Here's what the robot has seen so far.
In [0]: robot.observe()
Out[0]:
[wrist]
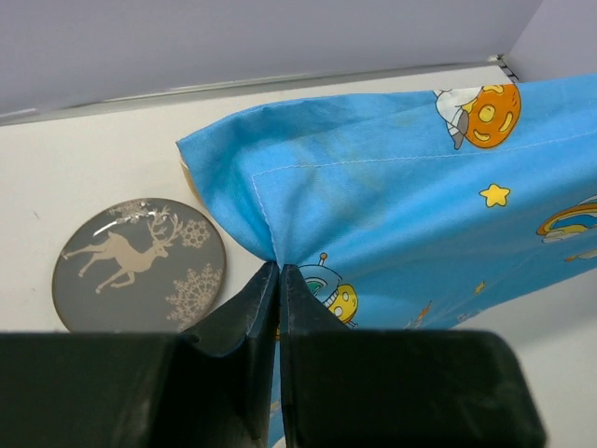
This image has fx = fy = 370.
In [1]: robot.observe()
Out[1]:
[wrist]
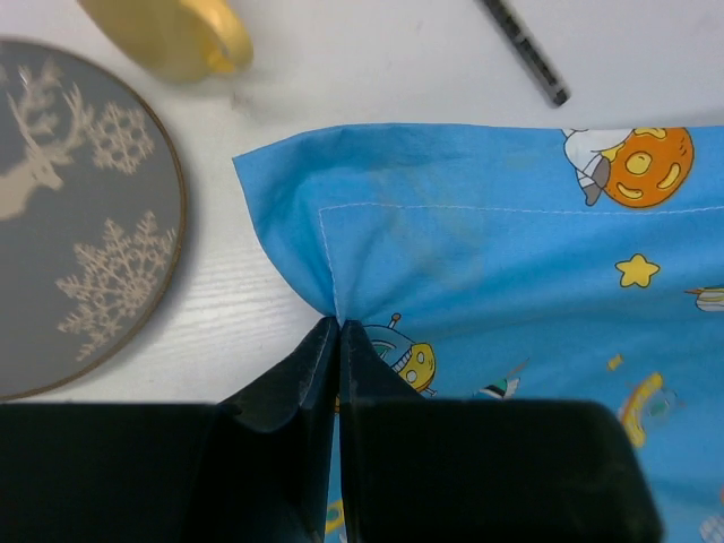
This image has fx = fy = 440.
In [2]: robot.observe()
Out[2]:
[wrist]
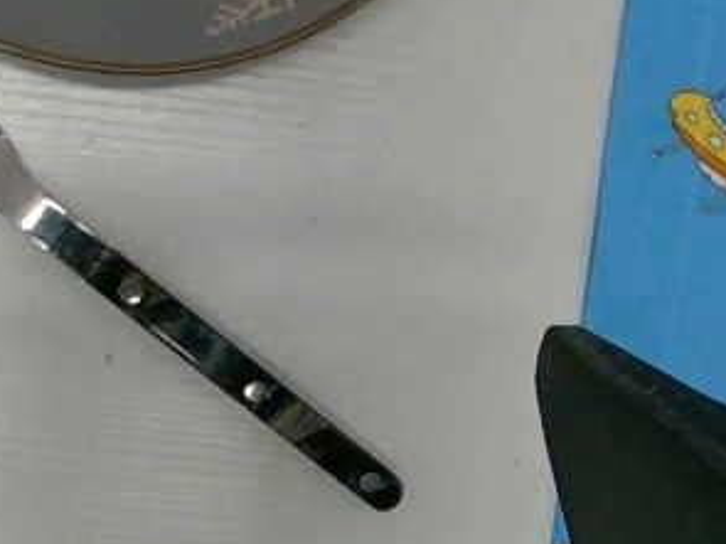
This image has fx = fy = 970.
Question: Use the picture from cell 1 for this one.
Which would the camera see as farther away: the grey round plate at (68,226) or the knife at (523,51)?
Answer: Looks like the knife.

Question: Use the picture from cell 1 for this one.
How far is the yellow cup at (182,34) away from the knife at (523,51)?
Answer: About 233mm, straight-line.

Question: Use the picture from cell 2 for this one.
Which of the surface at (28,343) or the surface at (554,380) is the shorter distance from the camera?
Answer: The surface at (554,380) is the nearer one.

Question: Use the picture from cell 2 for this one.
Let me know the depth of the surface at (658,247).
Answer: I'd estimate 309mm.

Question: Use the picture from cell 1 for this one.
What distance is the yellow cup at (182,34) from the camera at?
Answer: Roughly 232mm.

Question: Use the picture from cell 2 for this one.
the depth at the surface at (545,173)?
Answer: Around 297mm.

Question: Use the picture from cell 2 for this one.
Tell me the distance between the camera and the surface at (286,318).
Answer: The surface at (286,318) sits about 282mm away.

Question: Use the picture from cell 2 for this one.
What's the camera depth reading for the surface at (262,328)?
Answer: That's 280mm.

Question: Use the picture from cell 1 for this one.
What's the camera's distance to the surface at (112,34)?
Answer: Depth: 238mm.

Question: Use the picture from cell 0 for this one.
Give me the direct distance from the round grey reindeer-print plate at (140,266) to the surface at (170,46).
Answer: The distance is about 371mm.

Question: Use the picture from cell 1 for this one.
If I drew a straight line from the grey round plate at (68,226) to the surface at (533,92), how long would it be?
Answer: About 328mm.

